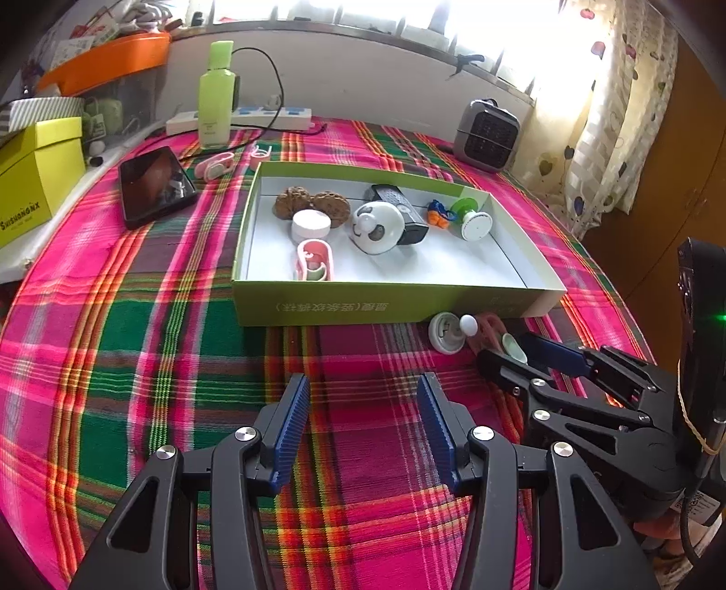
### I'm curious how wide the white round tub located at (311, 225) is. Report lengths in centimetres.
2.8

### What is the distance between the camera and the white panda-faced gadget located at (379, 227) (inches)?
7.6

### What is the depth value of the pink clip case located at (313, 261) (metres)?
0.167

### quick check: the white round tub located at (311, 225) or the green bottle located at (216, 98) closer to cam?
white round tub

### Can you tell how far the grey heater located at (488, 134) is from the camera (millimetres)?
395

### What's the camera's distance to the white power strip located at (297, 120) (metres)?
0.362

